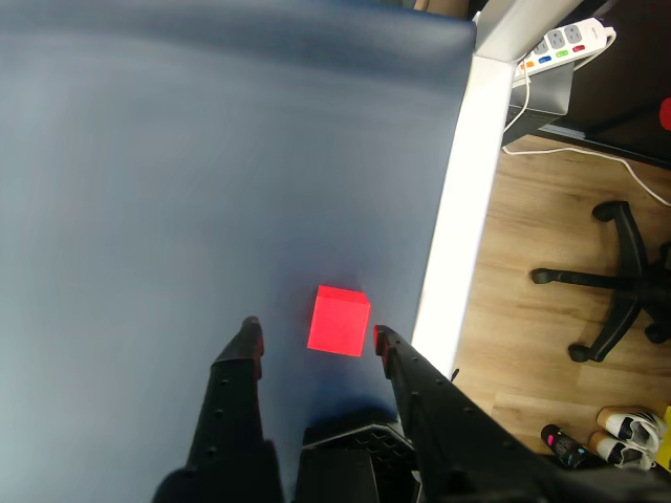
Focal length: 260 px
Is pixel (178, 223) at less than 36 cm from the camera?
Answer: yes
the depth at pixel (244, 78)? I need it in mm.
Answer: 199 mm
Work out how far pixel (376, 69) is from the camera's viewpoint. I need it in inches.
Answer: 7.9 in
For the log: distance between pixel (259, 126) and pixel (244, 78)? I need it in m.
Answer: 0.038 m
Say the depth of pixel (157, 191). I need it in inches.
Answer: 8.0 in
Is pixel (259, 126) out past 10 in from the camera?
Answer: no
